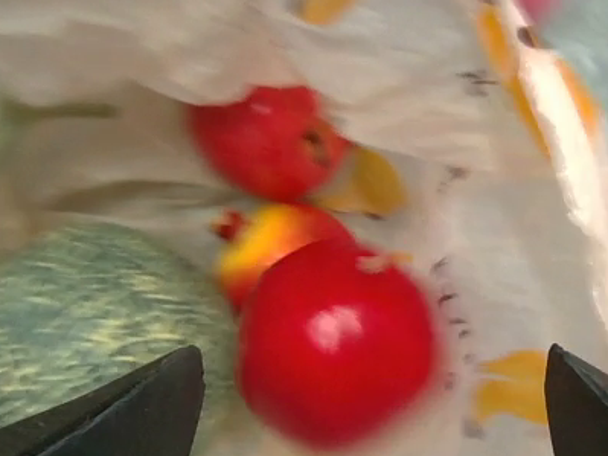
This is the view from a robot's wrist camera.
Prompt: Between the melon and the image centre, which has the larger pixel x-coordinate, the object or the centre?
A. the object B. the centre
Response: B.

Prompt: Measuring how far the melon is from the red ball, with the tape's end hooked on the melon, which way does the tape run across the photo: right or left?
A. right B. left
Response: A.

